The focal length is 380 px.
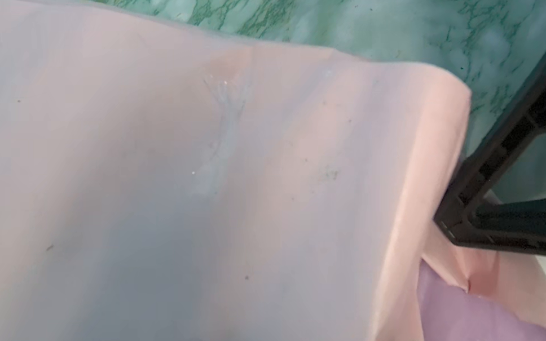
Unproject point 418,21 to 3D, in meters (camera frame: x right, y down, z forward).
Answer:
(0.070, -0.066, 0.171)

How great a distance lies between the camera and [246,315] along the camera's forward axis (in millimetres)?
95

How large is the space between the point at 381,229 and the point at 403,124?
2.3 cm

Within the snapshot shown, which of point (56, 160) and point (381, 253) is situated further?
point (56, 160)

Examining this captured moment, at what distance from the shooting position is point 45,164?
13.2 centimetres

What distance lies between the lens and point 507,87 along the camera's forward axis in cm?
15.0

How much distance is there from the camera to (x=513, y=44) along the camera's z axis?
153 mm

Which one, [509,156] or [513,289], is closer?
[509,156]

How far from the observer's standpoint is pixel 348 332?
0.081 m

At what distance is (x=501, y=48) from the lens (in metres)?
0.154

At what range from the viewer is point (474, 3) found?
16.2cm

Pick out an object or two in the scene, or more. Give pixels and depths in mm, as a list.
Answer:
- paper [122,213]: 120 mm

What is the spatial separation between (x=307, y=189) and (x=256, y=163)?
17 mm

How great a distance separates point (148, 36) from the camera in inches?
4.94

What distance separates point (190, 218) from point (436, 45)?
131 mm

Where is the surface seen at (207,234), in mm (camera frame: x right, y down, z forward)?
(-17, 16, 106)

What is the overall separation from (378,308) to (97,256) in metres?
0.085
